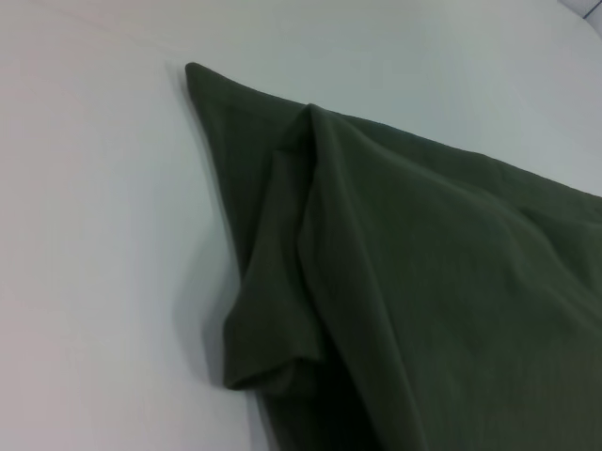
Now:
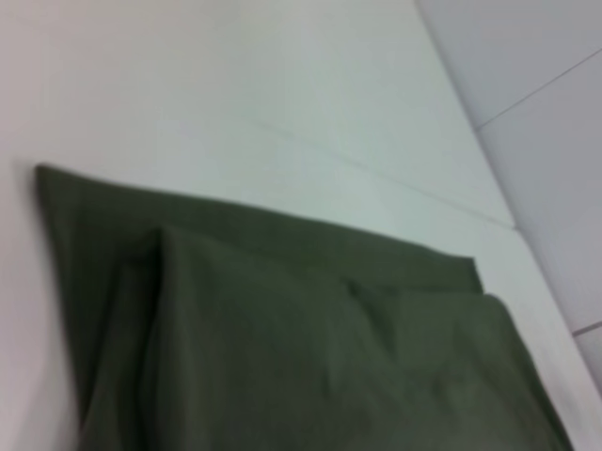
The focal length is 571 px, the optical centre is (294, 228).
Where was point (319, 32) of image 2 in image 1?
[518, 74]
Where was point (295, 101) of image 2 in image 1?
[505, 144]
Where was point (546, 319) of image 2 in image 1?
out of view
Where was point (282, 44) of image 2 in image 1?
[481, 87]
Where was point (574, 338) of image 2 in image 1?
out of view
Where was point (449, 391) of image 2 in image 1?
out of view
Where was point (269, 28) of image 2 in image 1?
[465, 71]
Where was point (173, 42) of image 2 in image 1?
[370, 88]
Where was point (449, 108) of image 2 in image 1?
out of view
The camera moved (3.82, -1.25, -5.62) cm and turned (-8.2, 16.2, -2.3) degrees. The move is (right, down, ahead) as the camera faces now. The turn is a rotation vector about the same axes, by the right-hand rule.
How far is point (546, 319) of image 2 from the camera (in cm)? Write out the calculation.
In image 1: out of view, so can't triangulate
Depth by eye ≈ 77.2 cm
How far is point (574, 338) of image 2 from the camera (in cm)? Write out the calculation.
In image 1: out of view, so can't triangulate
Depth by eye ≈ 82.4 cm
